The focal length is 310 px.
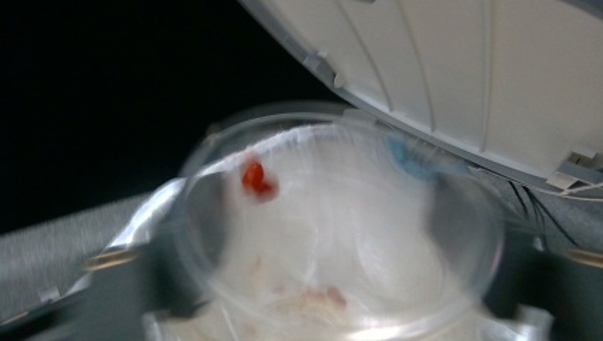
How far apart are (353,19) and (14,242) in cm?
153.3

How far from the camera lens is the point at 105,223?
4.020ft

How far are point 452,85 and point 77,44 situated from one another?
36.69 inches

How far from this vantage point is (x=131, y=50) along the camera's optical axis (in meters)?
0.83

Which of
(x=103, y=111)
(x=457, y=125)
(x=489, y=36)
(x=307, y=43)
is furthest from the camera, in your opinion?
(x=103, y=111)

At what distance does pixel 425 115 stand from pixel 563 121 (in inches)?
3.14

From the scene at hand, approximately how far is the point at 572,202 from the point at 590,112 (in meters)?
1.72

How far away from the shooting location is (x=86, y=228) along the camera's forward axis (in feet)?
3.96

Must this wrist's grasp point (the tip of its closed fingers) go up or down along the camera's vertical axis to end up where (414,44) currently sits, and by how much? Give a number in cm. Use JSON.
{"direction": "up", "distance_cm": 6.2}

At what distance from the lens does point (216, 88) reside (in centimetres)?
101.8

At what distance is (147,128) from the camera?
3.295 feet

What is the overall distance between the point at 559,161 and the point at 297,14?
6.01 inches

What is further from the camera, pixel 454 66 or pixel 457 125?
pixel 457 125

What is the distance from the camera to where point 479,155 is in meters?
0.19

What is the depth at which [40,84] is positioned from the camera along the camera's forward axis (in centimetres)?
79.6

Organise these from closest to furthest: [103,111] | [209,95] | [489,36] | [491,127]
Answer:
[489,36], [491,127], [103,111], [209,95]

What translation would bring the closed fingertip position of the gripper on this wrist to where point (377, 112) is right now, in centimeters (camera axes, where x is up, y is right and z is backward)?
(4.9, 4.8, -11.6)

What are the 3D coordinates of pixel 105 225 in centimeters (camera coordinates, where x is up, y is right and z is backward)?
(-21.9, -77.6, -122.2)

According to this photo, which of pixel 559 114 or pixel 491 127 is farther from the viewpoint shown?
pixel 491 127

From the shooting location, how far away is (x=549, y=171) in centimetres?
15.4

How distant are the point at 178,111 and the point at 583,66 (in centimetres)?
105.2

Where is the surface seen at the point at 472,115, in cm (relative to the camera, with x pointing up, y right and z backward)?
(2.8, 8.8, -15.7)

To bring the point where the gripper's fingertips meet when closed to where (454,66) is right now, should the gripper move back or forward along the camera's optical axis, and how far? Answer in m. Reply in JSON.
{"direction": "forward", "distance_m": 0.019}

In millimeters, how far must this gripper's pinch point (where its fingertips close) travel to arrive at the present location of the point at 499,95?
85

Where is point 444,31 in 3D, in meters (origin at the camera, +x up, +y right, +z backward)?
(0.053, 0.055, -0.118)

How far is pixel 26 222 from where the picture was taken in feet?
3.39
